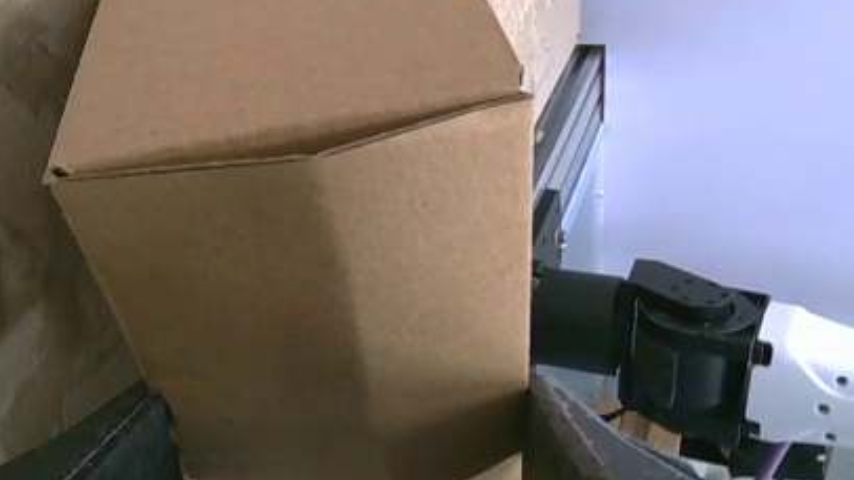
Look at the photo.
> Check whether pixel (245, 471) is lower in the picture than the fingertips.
yes
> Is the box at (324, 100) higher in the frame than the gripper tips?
yes
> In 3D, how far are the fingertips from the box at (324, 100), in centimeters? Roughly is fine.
6
